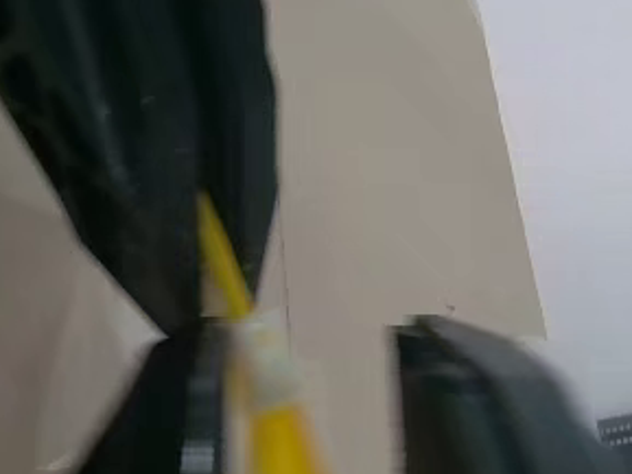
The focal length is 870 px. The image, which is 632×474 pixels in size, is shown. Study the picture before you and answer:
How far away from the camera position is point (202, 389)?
74 millimetres

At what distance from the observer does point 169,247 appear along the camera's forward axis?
0.310ft

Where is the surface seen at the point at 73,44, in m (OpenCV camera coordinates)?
(-0.028, -0.022, 0.097)

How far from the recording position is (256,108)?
0.098 m

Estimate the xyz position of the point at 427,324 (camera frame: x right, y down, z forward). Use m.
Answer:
(0.012, 0.009, 0.094)

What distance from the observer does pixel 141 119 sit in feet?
0.322

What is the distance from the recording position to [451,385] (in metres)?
0.076

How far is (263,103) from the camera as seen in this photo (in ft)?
0.323

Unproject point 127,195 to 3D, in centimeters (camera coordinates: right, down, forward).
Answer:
(-2.1, -0.5, 9.5)

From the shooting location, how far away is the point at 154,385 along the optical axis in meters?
0.075

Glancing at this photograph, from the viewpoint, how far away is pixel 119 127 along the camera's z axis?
99 millimetres

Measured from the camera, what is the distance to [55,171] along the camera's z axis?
10.8 centimetres
